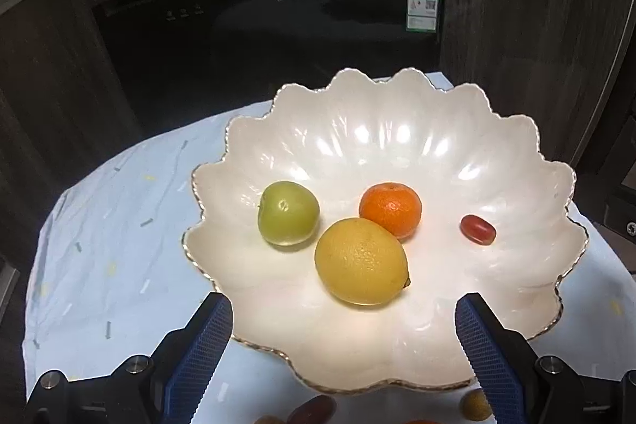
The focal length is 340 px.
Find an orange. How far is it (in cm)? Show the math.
Position in the image: (391, 204)
Endpoints: (366, 191), (419, 221)
Apparent size = √((419 - 366)² + (221 - 191)²) = 61 px
Physical size ≈ 4.5 cm
Distance from the camera = focal length · physical size / apparent size = 340 · 4.5 / 61 = 25.1 cm
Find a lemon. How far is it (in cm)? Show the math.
Position in the image: (361, 261)
Endpoints: (328, 228), (393, 297)
Apparent size = √((393 - 328)² + (297 - 228)²) = 95 px
Physical size ≈ 5.9 cm
Distance from the camera = focal length · physical size / apparent size = 340 · 5.9 / 95 = 21.1 cm
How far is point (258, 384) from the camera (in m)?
0.201
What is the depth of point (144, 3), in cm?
40.1
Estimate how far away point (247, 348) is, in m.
0.218
